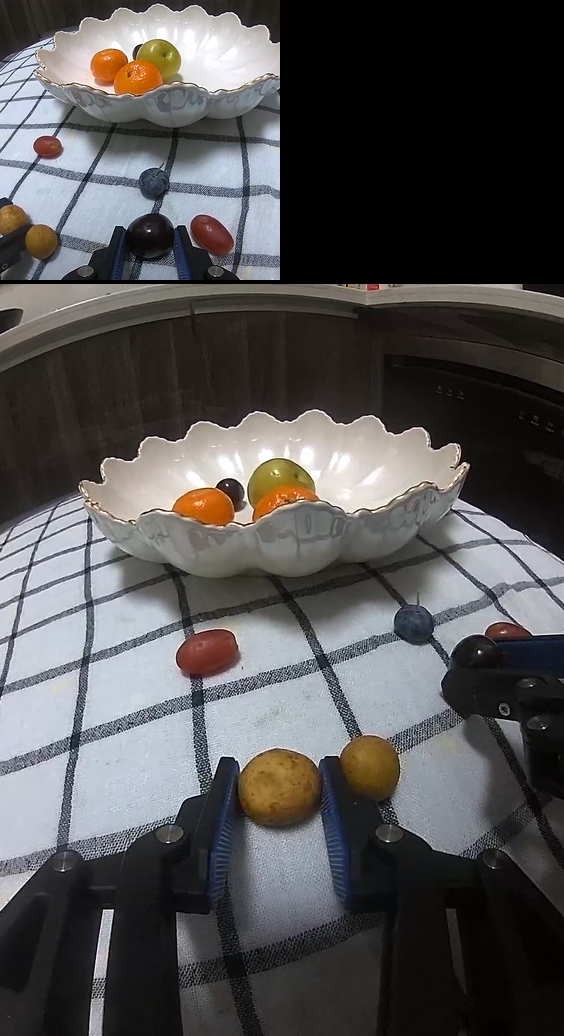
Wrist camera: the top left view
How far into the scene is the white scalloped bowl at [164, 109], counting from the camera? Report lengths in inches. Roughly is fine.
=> Somewhere near 5in.
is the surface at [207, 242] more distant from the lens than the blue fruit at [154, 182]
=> no
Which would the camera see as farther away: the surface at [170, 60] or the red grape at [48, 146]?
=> the surface at [170, 60]
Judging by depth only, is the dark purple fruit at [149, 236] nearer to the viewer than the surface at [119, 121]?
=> yes
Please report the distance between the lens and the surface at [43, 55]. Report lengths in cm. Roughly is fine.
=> The surface at [43, 55] sits about 20cm away.
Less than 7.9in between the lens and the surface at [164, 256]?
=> yes
